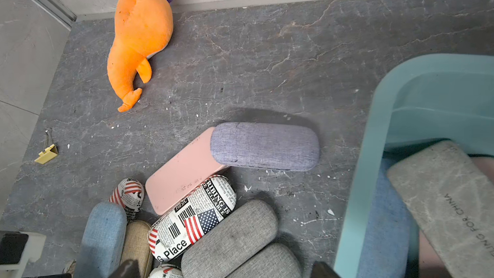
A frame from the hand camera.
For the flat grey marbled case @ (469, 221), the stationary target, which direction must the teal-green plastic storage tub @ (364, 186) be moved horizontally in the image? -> Right
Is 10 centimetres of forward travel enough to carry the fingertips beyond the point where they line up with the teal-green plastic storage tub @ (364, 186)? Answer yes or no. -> Yes
